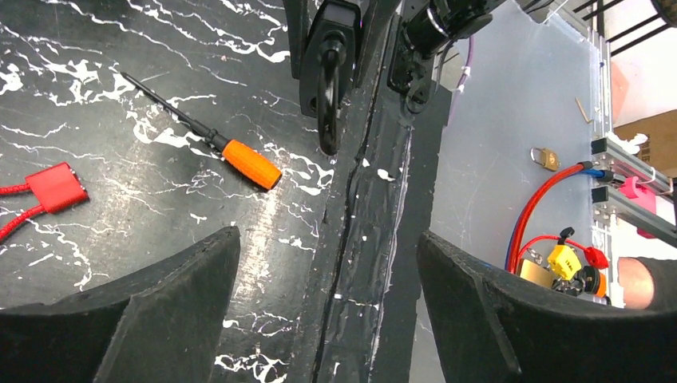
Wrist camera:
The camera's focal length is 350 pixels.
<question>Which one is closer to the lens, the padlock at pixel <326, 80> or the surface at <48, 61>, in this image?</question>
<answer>padlock at pixel <326, 80></answer>
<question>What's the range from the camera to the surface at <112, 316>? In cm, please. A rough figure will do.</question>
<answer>6</answer>
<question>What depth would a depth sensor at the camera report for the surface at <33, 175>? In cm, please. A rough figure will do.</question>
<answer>28</answer>
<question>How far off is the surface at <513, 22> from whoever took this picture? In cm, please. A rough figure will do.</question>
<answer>66</answer>
